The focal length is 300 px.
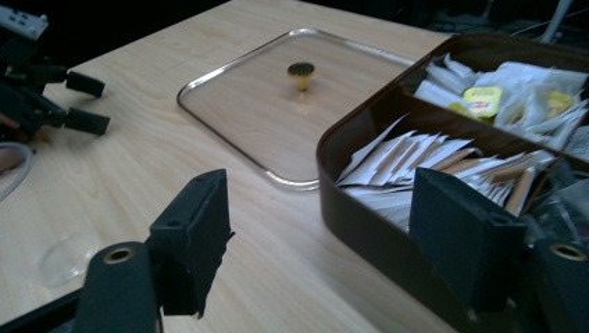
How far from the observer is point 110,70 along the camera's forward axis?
46.6 cm

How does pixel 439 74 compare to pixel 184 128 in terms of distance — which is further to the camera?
pixel 184 128

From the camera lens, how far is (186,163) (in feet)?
1.001

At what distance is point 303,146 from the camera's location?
0.304 metres

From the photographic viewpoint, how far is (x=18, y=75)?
1.000 ft

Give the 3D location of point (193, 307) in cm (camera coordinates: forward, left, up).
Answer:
(6.9, 2.3, -3.2)

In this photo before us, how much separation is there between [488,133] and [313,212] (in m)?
0.146

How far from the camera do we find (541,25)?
65.78 inches

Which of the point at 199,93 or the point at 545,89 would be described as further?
the point at 199,93

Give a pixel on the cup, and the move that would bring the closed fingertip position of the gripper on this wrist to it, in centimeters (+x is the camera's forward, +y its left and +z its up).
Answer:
(65, 255), offset (13.0, 19.3, -6.4)

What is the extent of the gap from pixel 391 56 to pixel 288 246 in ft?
0.988

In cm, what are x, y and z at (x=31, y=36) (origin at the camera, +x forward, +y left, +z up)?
(29.2, 25.6, 12.8)

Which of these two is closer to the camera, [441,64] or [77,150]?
[441,64]

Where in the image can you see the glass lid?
(257,104)

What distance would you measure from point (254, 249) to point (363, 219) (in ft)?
0.304

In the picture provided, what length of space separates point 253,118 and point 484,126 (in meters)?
0.224

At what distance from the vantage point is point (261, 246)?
0.762 feet

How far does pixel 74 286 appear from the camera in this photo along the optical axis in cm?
22.4

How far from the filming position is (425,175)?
91 mm
